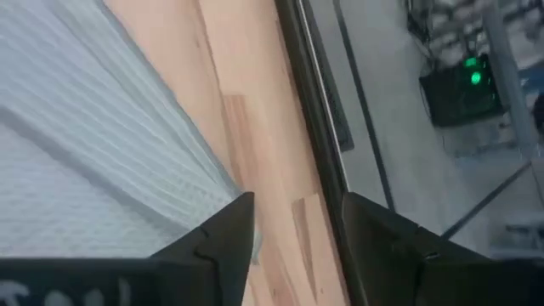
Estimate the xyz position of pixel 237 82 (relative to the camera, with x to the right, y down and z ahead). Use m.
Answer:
(-0.034, -0.069, 0.267)

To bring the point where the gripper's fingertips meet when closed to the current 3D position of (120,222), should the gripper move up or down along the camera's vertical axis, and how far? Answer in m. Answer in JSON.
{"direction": "down", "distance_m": 0.029}

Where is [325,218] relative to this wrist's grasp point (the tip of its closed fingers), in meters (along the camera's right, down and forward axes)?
(0.048, 0.052, 0.194)

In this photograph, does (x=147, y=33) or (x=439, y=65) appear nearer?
(x=147, y=33)

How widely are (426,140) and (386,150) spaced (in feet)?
1.98

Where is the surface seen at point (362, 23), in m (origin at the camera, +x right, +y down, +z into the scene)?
(0.666, -0.976, 2.042)

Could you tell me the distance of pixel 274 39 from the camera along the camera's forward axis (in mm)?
305

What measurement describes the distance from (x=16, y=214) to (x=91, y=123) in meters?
0.07

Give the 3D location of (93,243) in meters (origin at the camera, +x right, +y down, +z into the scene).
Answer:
(-0.118, 0.059, 0.180)

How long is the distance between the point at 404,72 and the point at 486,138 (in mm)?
1206

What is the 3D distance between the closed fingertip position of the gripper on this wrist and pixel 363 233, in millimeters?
29

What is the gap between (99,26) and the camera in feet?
0.67

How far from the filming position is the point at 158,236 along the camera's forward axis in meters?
0.20

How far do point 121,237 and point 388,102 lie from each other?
7.013ft

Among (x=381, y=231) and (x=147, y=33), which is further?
(x=147, y=33)

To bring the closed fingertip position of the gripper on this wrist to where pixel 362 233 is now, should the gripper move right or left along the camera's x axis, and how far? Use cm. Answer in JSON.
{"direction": "right", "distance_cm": 1.8}

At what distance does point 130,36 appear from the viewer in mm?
216

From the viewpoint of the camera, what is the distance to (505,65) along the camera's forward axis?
2.15 m

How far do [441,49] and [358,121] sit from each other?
1460mm

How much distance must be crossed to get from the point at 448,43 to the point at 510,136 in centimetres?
102.3

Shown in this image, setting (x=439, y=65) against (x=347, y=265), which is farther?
(x=439, y=65)

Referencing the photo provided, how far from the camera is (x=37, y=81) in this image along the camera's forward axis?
6.98 inches

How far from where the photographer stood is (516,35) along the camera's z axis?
2.27m

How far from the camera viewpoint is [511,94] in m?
2.17

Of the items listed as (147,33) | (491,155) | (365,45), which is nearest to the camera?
(147,33)

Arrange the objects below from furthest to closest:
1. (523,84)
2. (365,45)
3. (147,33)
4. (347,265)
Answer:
(523,84) → (365,45) → (347,265) → (147,33)

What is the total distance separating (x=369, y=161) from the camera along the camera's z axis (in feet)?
5.91
